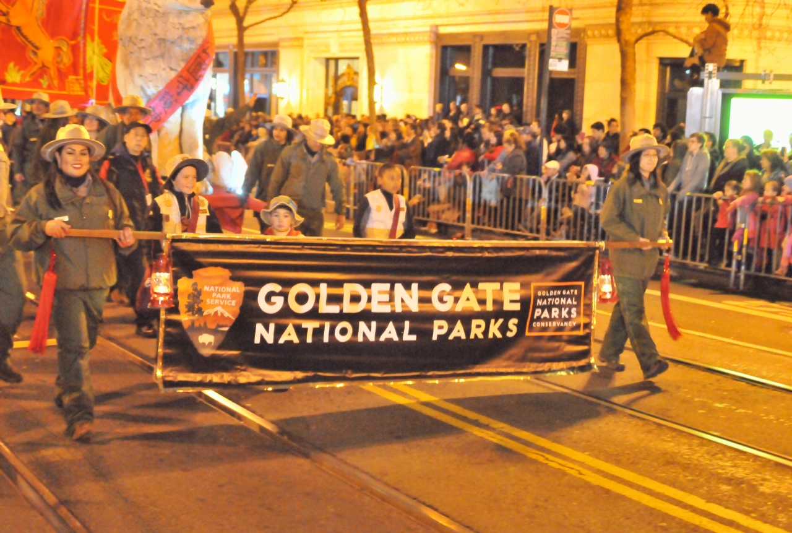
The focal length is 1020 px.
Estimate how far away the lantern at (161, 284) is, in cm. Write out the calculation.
Edge pixels: (162, 253), (162, 308)
True span: about 33.2 cm
Span in the image = 308 - 253 = 55 px
Distance from the camera = focal length * true span / span in the image = 1020 * 33.2 / 55 = 615.7 cm
